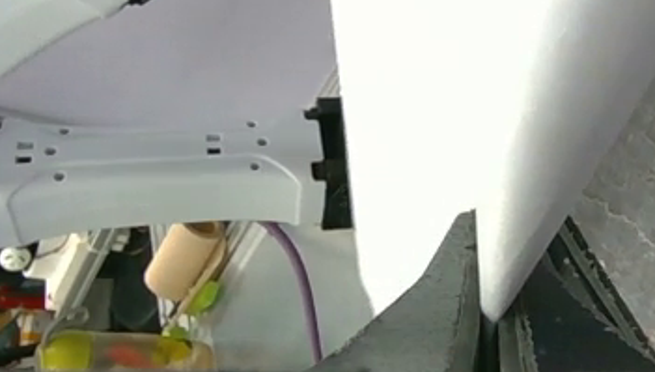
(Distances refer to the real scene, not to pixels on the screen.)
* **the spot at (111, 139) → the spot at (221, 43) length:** 0.34 metres.
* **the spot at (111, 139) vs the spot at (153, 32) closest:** The spot at (111, 139).
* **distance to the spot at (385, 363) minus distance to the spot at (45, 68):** -0.73 metres.
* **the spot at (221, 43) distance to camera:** 0.84 metres.
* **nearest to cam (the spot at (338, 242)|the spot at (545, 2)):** The spot at (545, 2).
